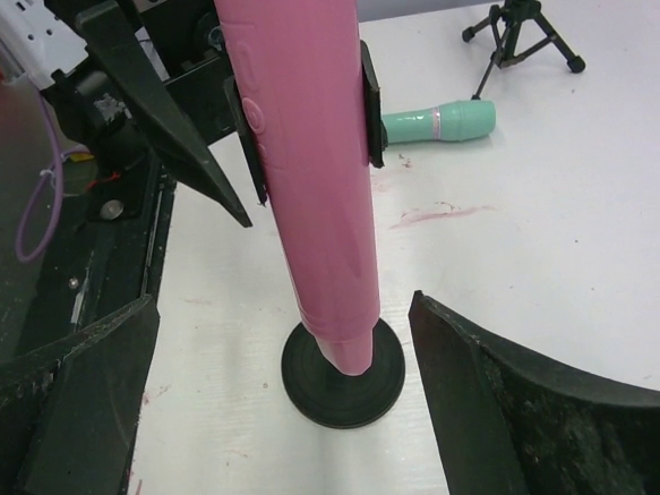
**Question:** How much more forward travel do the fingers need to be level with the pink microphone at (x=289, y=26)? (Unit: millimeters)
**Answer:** Around 23 millimeters to go.

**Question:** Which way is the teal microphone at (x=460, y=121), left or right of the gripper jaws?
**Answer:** From what I can see, right.

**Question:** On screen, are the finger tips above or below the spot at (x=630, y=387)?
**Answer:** In the photo, the finger tips are above the spot at (x=630, y=387).

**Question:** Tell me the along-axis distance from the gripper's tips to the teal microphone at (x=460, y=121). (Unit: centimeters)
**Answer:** 34.9 centimeters or so.

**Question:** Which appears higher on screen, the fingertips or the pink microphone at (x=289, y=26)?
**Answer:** In the image, the pink microphone at (x=289, y=26) appears higher than the fingertips.

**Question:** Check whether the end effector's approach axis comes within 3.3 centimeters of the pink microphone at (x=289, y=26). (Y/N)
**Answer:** N

